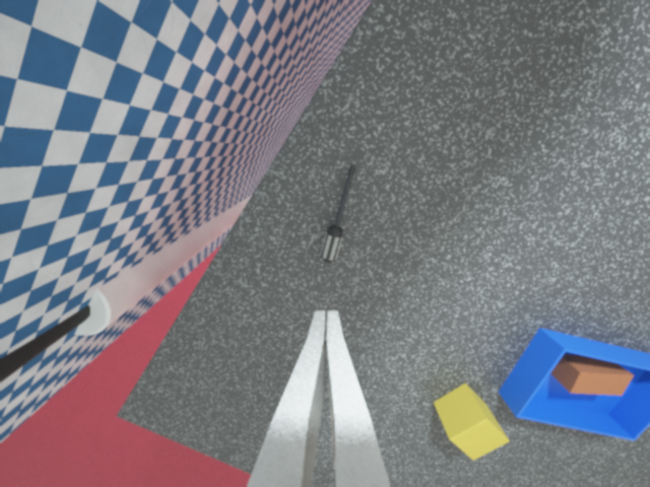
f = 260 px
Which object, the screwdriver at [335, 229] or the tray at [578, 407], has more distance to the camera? The tray
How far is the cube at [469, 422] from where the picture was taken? 0.343 meters
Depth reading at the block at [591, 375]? 0.333 meters
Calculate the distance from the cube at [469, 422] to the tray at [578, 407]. 0.204 meters
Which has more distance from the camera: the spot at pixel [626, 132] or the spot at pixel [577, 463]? The spot at pixel [577, 463]
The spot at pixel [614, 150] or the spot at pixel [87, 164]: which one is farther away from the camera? The spot at pixel [614, 150]
